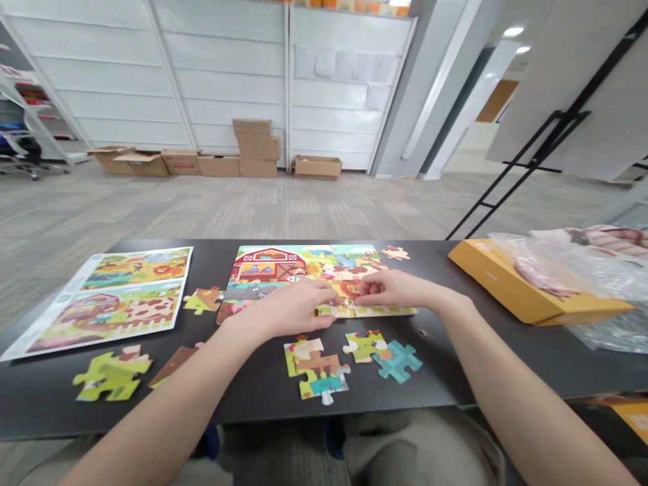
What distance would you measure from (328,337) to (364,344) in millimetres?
50

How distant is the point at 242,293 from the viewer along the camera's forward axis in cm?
34.4

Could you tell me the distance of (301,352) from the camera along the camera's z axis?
0.270 metres

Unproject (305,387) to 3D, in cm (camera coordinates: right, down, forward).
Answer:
(-2.2, 22.0, 23.4)

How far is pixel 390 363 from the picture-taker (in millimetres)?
273

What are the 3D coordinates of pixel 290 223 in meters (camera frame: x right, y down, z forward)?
(-0.278, -0.207, 1.673)

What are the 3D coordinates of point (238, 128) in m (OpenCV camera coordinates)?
(-0.883, -1.553, 2.120)

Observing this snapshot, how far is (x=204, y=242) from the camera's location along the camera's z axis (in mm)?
1369

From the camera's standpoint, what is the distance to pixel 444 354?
0.294 m

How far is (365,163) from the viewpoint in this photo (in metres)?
2.888

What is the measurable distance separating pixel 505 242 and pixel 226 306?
0.549m

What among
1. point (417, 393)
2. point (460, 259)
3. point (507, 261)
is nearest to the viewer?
point (417, 393)

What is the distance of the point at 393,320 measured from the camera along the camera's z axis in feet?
1.122

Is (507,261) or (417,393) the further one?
(507,261)

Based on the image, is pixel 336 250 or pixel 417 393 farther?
pixel 336 250

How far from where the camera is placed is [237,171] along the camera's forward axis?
2.419m

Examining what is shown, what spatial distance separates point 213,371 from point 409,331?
0.271 metres

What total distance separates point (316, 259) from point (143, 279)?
322mm

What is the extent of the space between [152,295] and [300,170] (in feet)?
8.573

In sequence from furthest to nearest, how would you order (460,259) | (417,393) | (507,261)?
(460,259), (507,261), (417,393)

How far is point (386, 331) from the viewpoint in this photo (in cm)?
31.6

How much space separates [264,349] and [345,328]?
121mm
